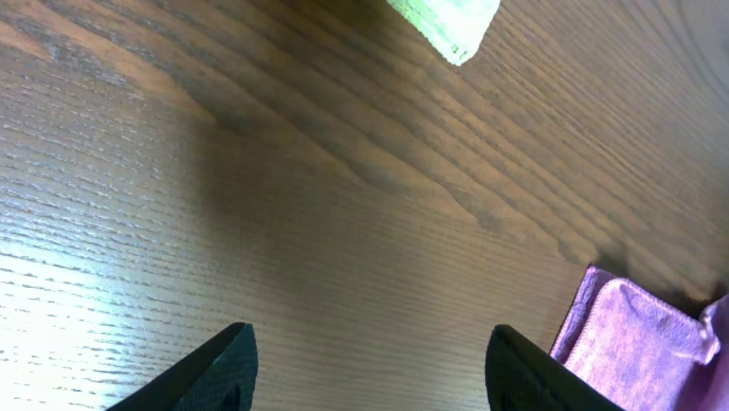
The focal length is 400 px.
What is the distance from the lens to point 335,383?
8.38 inches

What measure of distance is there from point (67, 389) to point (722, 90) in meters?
0.535

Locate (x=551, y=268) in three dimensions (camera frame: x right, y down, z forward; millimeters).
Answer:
(134, 45, 282)

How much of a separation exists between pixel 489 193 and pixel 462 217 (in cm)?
2.5

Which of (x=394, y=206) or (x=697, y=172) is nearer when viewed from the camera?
(x=394, y=206)

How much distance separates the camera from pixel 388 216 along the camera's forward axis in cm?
21.6

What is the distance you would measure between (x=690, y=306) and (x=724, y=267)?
0.070 metres

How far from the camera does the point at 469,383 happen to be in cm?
25.8

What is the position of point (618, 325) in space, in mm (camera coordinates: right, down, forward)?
(212, 100, 326)

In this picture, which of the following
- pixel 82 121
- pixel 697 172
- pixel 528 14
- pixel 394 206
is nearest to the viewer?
pixel 82 121

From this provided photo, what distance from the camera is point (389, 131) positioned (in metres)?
0.211

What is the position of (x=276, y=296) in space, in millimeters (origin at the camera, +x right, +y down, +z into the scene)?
(-43, 44, 193)

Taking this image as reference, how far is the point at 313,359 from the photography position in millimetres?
206

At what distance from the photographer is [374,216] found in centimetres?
21.3

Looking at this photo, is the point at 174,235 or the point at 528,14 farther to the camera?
the point at 528,14

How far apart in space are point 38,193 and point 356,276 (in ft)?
0.460

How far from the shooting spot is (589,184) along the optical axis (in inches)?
11.52

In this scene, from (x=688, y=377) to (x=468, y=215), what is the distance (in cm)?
32.9

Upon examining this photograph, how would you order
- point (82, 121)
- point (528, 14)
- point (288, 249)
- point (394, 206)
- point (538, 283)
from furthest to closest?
point (538, 283) → point (528, 14) → point (394, 206) → point (288, 249) → point (82, 121)

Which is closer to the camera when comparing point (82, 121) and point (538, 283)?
point (82, 121)

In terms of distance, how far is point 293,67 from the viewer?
0.184m

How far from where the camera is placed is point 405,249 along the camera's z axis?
0.223m

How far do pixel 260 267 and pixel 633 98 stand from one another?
30.9 cm
